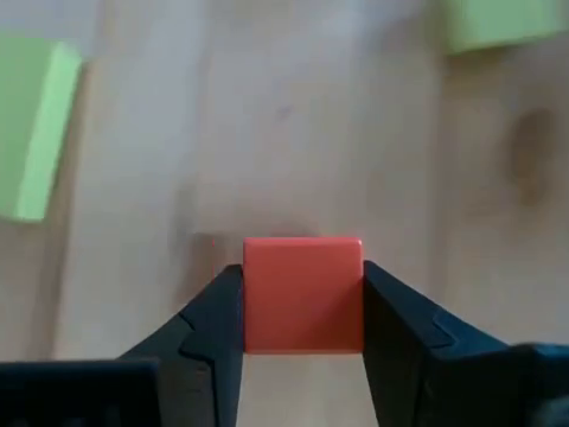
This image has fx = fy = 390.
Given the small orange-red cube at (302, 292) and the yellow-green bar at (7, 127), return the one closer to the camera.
The small orange-red cube

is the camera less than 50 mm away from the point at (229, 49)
No

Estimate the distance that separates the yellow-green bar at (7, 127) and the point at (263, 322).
103 mm

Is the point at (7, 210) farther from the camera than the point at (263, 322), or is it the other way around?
The point at (7, 210)

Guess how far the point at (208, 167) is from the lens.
132 mm

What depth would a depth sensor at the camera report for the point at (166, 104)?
133 mm

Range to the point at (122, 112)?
133 mm

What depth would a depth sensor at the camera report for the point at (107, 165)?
132 mm

